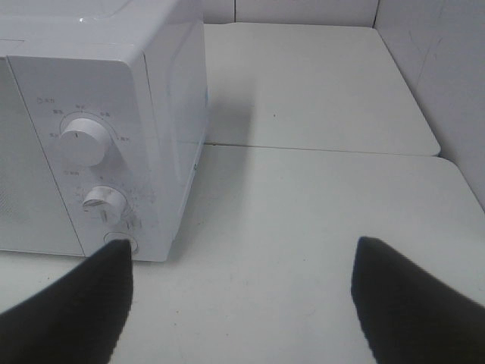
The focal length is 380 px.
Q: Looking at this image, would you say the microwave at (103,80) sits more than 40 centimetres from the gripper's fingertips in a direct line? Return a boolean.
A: false
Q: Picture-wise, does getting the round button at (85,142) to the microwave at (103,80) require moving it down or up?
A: up
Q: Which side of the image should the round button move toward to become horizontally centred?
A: right
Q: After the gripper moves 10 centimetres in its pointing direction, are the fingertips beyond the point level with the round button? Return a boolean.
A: false
